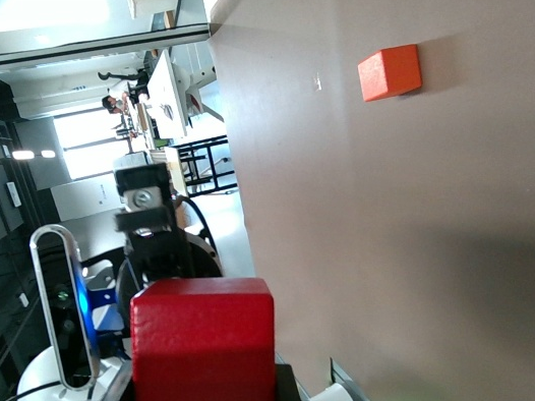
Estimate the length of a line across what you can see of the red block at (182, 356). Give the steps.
Real size ≈ 4.9 cm
Edge pixels: (133, 358), (273, 354)
Size in the image = √((273 − 133)² + (358 − 354)²) = 140 px
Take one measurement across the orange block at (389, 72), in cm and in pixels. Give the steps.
Real size ≈ 5.1 cm
Edge pixels: (385, 49), (393, 94)
Size in the image = √((393 − 385)² + (94 − 49)²) = 46 px
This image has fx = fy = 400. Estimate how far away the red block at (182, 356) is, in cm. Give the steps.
Depth = focal length × real size ÷ size in the image = 400 × 4.9 ÷ 140 = 14.0 cm
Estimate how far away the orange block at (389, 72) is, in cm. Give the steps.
Depth = focal length × real size ÷ size in the image = 400 × 5.1 ÷ 46 = 44.3 cm
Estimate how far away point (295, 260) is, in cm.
103.7
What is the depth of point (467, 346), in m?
0.501
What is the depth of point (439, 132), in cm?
45.5
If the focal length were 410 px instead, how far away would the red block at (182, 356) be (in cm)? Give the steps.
Depth = focal length × real size ÷ size in the image = 410 × 4.9 ÷ 140 = 14.4 cm
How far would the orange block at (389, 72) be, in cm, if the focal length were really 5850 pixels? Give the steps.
Depth = focal length × real size ÷ size in the image = 5850 × 5.1 ÷ 46 = 648.6 cm
